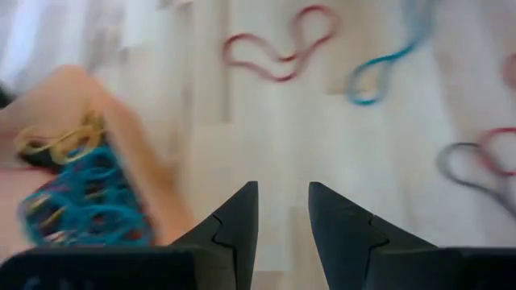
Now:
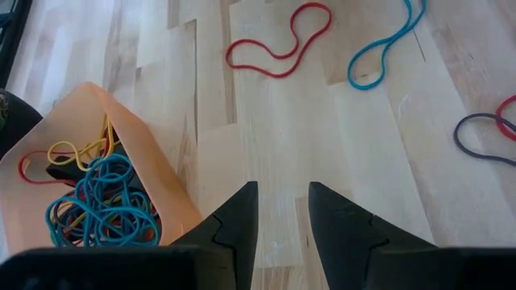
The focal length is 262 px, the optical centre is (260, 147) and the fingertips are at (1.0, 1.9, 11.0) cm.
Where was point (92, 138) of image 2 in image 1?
[71, 124]
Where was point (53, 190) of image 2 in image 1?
[29, 178]
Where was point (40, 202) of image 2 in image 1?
[11, 190]
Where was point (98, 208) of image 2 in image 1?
[80, 203]
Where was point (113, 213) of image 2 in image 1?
[96, 210]
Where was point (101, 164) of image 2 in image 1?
[84, 157]
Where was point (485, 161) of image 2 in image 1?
[467, 188]
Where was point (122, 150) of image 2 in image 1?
[107, 142]
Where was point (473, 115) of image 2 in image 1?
[460, 143]
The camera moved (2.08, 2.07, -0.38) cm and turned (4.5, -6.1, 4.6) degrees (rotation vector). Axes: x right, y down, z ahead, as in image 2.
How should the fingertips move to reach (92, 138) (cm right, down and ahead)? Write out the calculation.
In image 1: (71, 124)
Lens distortion: small
With the camera's turn undone = (71, 124) rotated by (-4.5, 6.1, -4.6) degrees = (110, 159)
Disparity in y = 159 - 138 = 21 px
Pixels from centre = 159 - 147 = 12 px
Depth = (focal length * move down - pixels from centre * move ahead) / disparity = (262 * 2.07 - 12 * (-0.38)) / 21 = (542.34 - (-4.56)) / 21 = 546.9 / 21 = 26.0 cm
Right of the camera ≈ -16.9 cm
Down from the camera ≈ -0.9 cm
Offset = (right, down, depth) - fingertips = (-16.9, -0.9, 26.0) - (1.0, 1.9, 11.0) = (-17.9, -2.8, 15.0) cm
Would closing now pinch that exact spot? no
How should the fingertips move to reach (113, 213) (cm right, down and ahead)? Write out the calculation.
In image 1: (96, 210)
Lens distortion: small
With the camera's turn undone = (96, 210) rotated by (-4.5, 6.1, -4.6) degrees = (135, 239)
Disparity in y = 239 - 213 = 26 px
Pixels from centre = 239 - 147 = 92 px
Depth = (focal length * move down - pixels from centre * move ahead) / disparity = (262 * 2.07 - 92 * (-0.38)) / 26 = (542.34 - (-34.96)) / 26 = 577.3 / 26 = 22.2 cm
Right of the camera = (x - centre x) * depth / focal length = (113 - 260) * 22.2 / 262 = -12.5 cm
Down from the camera = (y - centre y) * depth / focal length = (213 - 147) * 22.2 / 262 = 5.6 cm
Offset = (right, down, depth) - fingertips = (-12.5, 5.6, 22.2) - (1.0, 1.9, 11.0) = (-13.5, 3.7, 11.2) cm
Would closing now pinch that exact spot? no
